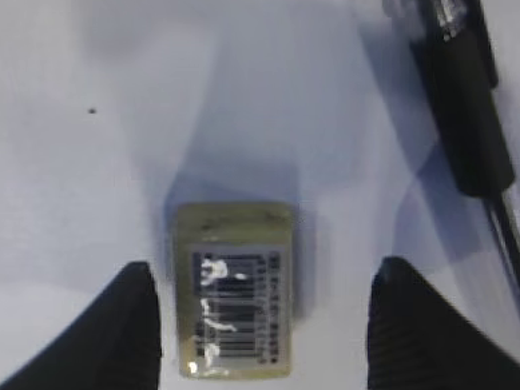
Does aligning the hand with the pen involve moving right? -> yes
